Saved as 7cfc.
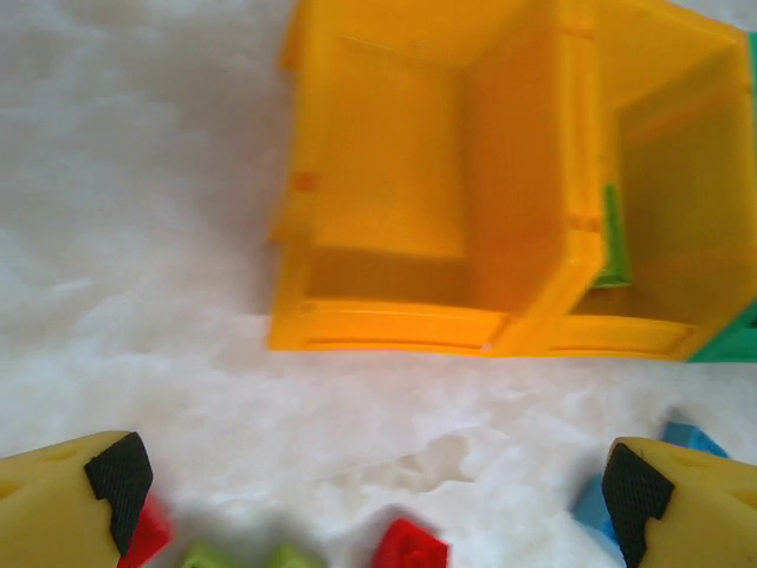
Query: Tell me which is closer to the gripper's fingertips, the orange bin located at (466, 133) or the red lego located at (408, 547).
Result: red lego
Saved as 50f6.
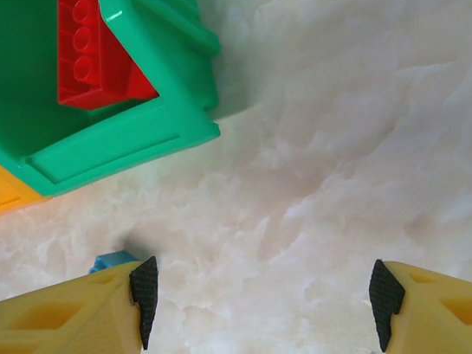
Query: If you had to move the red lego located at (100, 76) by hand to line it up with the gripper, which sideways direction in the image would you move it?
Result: right
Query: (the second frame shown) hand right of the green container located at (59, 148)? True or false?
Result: True
